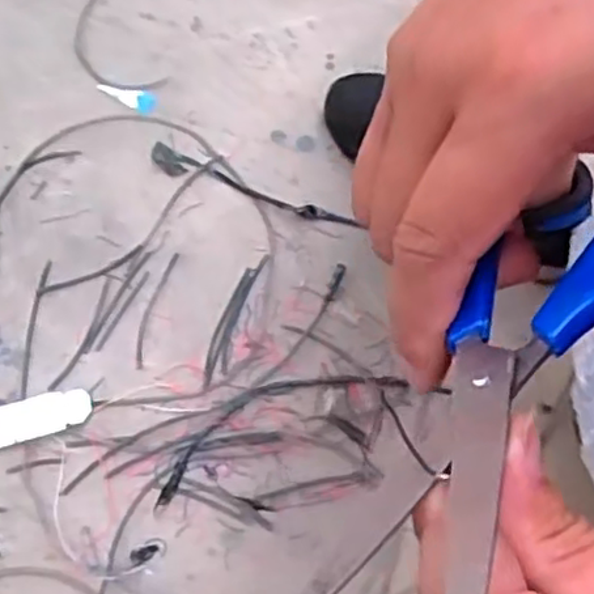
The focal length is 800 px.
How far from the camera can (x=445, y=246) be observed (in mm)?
187

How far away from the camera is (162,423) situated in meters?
0.715

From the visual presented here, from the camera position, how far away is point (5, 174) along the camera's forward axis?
783 mm

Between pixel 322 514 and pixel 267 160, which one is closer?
pixel 322 514

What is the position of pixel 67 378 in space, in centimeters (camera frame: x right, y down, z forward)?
(-20.8, 7.4, 72.9)

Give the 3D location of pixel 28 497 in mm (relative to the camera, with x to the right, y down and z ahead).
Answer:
(-234, 175, 701)

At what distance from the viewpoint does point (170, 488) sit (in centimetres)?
70.0

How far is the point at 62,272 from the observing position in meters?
0.755

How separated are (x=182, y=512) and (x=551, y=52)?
590 mm

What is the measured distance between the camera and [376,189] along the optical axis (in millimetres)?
217

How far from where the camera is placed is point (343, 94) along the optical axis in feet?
2.544

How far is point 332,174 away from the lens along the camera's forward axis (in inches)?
30.52

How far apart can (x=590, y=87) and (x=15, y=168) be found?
69.6 centimetres

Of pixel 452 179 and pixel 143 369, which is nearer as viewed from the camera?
pixel 452 179

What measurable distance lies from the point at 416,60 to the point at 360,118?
0.586m

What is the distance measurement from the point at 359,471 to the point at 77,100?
0.454m

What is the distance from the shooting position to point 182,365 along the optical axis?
2.402 feet

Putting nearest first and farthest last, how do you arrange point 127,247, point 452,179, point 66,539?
point 452,179, point 66,539, point 127,247

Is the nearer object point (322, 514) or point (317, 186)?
point (322, 514)

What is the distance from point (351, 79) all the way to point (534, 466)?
65.2 centimetres

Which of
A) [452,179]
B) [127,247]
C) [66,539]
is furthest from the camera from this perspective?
[127,247]

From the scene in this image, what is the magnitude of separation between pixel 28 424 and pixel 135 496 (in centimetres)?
11.4

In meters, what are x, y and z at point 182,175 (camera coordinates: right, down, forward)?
(-0.111, -0.118, 0.785)
